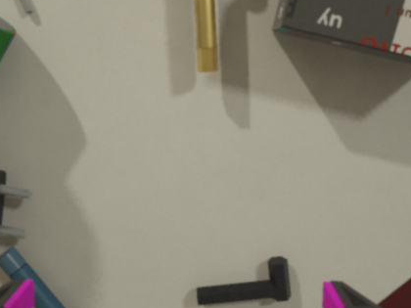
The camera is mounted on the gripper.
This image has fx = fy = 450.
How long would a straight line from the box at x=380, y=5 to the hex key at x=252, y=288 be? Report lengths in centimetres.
13.3 cm
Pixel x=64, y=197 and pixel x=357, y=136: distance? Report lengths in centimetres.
13.8 cm
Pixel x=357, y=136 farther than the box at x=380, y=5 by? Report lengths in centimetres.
4.2 cm
